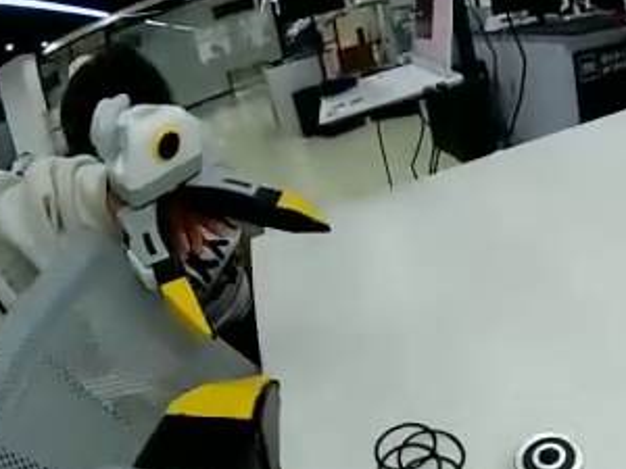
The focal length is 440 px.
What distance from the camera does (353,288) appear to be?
0.46 m

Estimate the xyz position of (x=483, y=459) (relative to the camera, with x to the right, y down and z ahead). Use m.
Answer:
(0.096, 0.149, 0.243)

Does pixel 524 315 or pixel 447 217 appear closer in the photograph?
pixel 524 315

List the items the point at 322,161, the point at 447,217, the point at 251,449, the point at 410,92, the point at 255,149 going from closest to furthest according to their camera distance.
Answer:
the point at 251,449, the point at 447,217, the point at 410,92, the point at 322,161, the point at 255,149

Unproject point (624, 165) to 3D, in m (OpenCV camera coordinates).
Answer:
(0.421, -0.088, 0.488)

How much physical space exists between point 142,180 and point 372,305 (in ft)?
0.79

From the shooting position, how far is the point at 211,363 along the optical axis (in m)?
0.37

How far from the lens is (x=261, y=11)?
16.642ft

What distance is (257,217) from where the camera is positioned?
36.5 centimetres

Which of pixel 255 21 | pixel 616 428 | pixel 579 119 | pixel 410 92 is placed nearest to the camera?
pixel 616 428

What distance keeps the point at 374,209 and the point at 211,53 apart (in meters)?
5.33

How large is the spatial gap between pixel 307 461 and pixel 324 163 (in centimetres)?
304.5

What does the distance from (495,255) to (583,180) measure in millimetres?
195

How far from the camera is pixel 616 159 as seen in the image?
509 mm

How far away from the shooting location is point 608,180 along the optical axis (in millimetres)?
469

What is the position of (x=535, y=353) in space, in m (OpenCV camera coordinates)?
(0.163, 0.097, 0.300)

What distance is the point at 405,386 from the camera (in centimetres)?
32.5

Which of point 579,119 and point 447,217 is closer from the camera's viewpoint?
point 447,217

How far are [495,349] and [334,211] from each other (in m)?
0.36

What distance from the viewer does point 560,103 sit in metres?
1.90

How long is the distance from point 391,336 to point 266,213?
151mm

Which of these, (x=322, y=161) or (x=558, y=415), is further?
(x=322, y=161)

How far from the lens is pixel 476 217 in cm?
50.3
